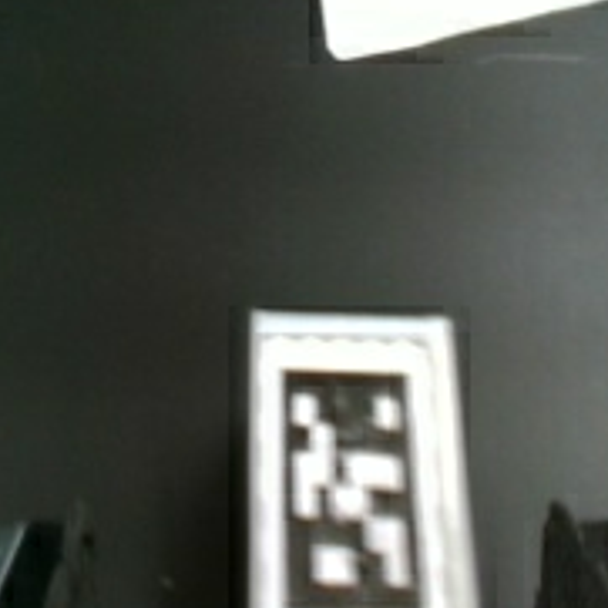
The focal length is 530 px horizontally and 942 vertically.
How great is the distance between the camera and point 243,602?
0.102 meters

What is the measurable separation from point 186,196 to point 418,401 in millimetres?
59

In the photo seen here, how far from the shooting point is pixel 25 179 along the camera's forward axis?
0.119 meters

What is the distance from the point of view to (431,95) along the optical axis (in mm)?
127

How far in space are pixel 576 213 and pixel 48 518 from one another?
4.65 inches

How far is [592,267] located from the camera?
11.9 cm

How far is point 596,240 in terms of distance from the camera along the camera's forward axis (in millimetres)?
121

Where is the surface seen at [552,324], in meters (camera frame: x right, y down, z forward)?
(0.053, 0.002, 0.116)

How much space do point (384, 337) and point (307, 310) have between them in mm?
26

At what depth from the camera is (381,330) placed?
0.093 metres

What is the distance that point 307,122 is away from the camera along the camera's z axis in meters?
0.125

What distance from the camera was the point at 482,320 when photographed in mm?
116

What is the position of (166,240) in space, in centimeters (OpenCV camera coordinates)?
(-3.1, -0.8, 11.7)

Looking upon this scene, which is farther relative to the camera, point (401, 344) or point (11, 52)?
point (11, 52)

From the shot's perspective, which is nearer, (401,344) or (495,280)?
(401,344)

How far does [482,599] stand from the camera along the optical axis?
104 millimetres

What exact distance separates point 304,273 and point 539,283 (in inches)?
2.02

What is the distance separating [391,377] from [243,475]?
3.4 cm

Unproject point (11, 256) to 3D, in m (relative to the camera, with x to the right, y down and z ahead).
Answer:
(-0.064, -0.006, 0.115)

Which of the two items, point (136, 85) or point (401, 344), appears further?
point (136, 85)
